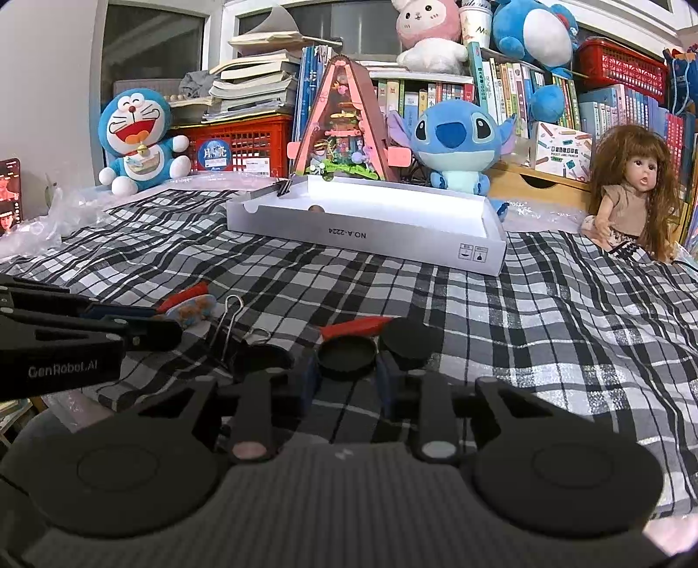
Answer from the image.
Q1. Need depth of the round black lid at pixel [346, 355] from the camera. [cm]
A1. Somewhere near 14.8 cm.

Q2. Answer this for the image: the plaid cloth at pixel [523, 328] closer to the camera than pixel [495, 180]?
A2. Yes.

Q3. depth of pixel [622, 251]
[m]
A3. The depth is 0.357 m.

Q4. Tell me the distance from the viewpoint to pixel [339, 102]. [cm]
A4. 48.2 cm from the camera.

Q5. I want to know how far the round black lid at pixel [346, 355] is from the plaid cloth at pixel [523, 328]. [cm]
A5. Looks like 14.1 cm.

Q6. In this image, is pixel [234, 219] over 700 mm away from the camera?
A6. No.

